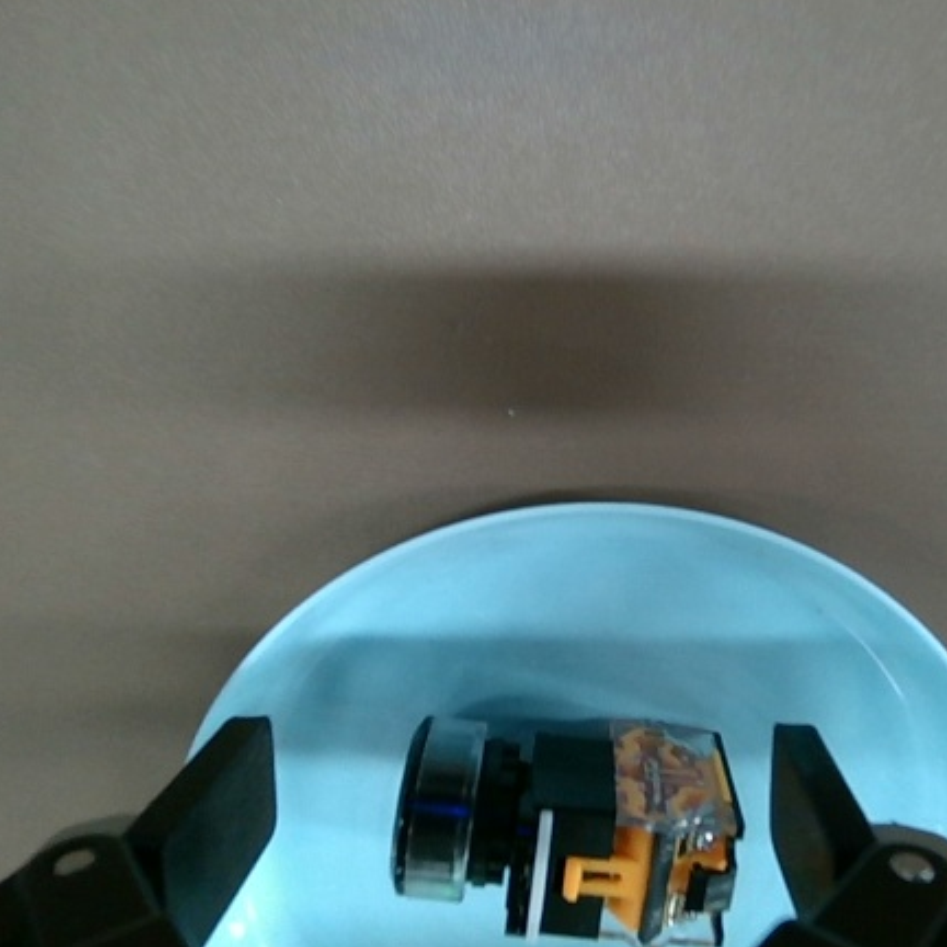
Vertical gripper aim correction toward the light blue plate at pixel (603, 564) (wrist cam) = up
the light blue plate at pixel (603, 564) forward separation from the fingertips along the gripper's pointing direction (meters) = 0.02
fingertip distance (the orange switch at pixel (571, 838)) (meters) = 0.02
the light blue plate at pixel (603, 564) horizontal side vs hand = right
